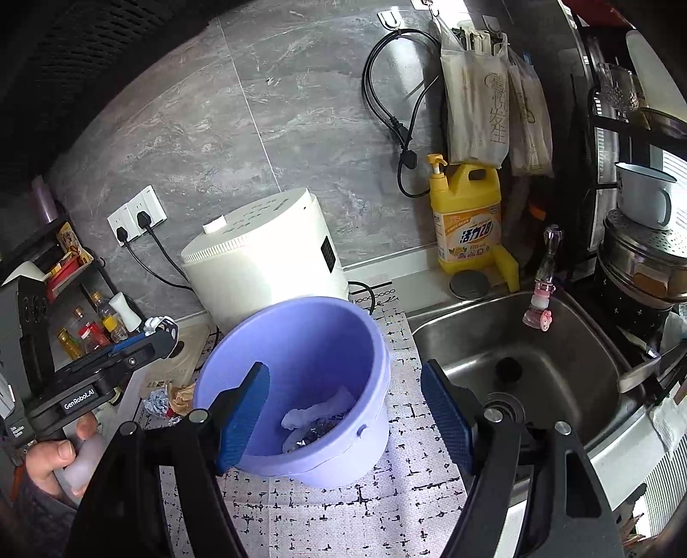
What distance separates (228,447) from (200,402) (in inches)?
7.24

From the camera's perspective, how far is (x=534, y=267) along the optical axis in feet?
1.395

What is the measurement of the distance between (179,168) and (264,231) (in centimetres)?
33.1

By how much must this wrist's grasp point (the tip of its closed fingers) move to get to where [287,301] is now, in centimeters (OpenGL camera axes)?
(-6.7, 2.8, -17.6)

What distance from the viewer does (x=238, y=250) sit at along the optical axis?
0.275 m

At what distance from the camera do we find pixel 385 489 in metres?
0.241

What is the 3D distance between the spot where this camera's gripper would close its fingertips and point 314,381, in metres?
0.243

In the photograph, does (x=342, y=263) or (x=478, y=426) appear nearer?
(x=478, y=426)

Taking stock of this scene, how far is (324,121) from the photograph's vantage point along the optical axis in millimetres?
394

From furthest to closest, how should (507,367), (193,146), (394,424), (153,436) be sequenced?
1. (507,367)
2. (193,146)
3. (394,424)
4. (153,436)

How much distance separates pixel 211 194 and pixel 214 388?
384 millimetres

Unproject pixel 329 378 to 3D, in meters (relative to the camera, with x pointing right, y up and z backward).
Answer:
(-0.020, -0.115, -0.350)

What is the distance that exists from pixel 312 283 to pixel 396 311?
0.209 meters

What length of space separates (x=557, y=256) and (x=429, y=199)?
0.277m

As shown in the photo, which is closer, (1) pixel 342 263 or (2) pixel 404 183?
(2) pixel 404 183

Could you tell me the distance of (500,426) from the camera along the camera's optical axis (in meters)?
0.065

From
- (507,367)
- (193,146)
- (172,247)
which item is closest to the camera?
(193,146)

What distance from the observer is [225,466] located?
0.064 meters

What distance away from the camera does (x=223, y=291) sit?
0.308 metres

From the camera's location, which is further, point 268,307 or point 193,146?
point 193,146

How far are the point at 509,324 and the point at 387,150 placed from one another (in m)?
0.413

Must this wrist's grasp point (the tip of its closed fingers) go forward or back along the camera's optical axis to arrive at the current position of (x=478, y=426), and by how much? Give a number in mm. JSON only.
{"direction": "back", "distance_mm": 59}

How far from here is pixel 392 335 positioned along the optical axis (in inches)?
17.24

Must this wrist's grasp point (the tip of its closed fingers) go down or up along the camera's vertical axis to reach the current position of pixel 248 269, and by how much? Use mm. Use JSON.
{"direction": "up", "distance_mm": 65}

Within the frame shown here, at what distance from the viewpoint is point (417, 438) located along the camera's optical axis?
28.5 cm

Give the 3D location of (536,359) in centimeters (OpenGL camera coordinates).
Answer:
(39.9, -13.5, -42.8)

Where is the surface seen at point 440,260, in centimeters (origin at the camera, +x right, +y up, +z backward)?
(19.8, 6.9, -50.8)
